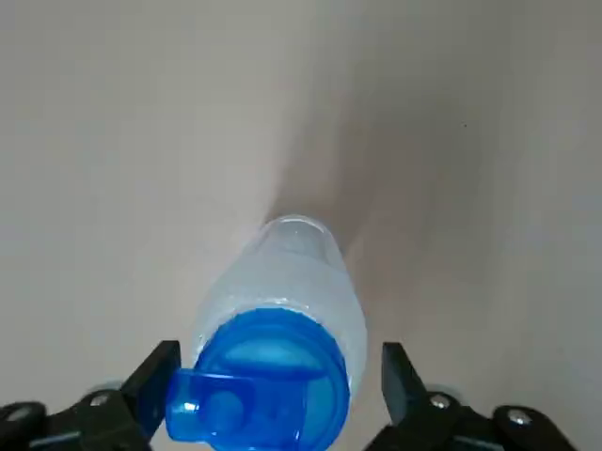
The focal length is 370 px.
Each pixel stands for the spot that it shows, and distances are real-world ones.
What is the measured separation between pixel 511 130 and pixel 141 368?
0.375 m

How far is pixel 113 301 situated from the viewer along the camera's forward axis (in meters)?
0.383

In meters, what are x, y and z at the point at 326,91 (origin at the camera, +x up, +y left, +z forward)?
(0.134, -0.023, 0.350)

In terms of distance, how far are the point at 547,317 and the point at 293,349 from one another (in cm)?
36.2

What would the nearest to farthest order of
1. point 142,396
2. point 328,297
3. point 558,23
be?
1. point 142,396
2. point 328,297
3. point 558,23

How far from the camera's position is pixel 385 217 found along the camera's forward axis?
0.366 m

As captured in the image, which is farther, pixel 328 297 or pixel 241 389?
pixel 328 297

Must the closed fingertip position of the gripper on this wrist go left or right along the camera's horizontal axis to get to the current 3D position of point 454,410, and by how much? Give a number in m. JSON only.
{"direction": "right", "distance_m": 0.048}

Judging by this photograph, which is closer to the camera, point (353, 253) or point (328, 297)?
point (328, 297)

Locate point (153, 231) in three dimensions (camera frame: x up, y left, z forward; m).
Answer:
(-0.001, 0.152, 0.372)

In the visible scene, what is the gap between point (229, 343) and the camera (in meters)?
0.132

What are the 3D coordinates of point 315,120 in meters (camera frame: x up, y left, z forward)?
(0.107, -0.013, 0.354)

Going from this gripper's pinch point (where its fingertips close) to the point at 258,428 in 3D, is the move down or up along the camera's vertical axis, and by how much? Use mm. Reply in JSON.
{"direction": "down", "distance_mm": 19}

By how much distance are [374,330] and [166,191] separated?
10.13 inches

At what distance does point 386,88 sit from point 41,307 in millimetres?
421

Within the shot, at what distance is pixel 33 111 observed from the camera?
14.02 inches

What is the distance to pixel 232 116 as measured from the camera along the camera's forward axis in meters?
0.354

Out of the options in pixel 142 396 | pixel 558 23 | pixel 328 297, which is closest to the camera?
pixel 142 396

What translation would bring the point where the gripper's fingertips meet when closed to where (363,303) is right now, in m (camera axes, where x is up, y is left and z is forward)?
(-0.025, -0.071, 0.223)

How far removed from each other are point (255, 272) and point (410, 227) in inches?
9.18

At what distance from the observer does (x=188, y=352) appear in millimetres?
389

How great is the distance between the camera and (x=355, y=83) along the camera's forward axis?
0.348 meters

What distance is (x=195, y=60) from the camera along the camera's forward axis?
0.347 m

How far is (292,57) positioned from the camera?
346 mm

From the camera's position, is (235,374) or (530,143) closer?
(235,374)

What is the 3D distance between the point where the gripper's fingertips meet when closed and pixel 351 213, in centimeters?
22.8

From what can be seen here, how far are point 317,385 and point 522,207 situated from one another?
1.070ft
